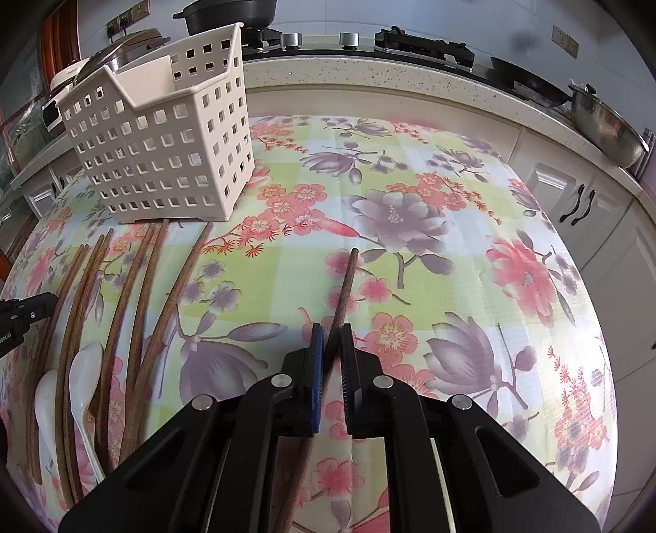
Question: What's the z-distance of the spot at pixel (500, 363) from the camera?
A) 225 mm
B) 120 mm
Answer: B

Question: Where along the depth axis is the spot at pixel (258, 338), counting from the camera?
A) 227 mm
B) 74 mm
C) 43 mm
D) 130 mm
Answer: D

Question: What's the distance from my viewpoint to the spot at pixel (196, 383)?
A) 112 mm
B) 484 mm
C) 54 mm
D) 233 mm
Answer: A

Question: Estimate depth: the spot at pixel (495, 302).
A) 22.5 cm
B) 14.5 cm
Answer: B

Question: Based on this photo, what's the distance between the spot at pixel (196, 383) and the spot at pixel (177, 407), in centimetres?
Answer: 1.9 cm

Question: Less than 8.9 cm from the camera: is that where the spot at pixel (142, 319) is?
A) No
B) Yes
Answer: A

